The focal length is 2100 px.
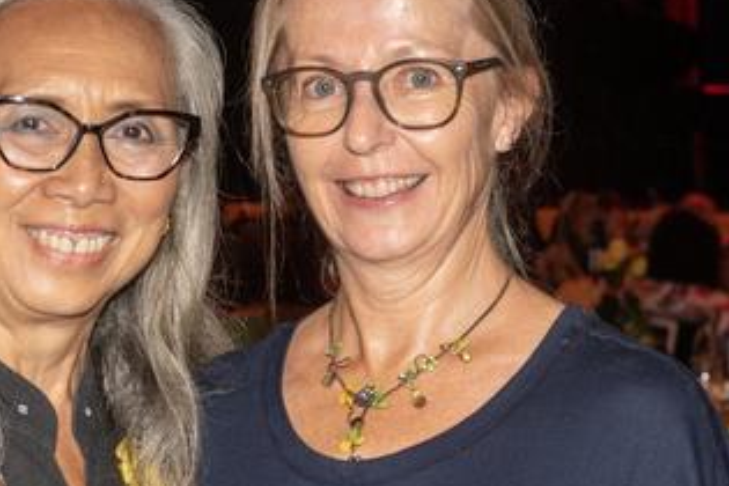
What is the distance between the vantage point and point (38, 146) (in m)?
2.03

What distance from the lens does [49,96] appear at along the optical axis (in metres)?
2.03

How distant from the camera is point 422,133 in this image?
2126 mm

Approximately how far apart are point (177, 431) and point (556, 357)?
44 centimetres

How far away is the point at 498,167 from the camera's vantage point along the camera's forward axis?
2317 mm

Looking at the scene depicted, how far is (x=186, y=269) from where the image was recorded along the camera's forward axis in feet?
8.01

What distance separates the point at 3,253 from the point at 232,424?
376mm

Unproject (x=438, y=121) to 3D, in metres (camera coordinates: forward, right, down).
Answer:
(2.12, 0.07, -0.12)

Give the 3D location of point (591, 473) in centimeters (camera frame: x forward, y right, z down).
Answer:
(198, 21, 22)

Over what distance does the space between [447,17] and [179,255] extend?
494 mm

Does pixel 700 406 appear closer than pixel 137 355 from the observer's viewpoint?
Yes

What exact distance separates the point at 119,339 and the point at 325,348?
246 millimetres

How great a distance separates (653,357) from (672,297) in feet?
21.8

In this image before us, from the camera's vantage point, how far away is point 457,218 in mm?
2167

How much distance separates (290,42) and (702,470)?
2.01 feet

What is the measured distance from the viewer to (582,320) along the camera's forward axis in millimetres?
2119

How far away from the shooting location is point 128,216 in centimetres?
211

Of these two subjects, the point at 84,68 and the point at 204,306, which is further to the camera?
the point at 204,306

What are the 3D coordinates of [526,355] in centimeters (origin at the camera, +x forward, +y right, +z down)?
(211, 16, 11)

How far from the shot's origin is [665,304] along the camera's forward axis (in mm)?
8596
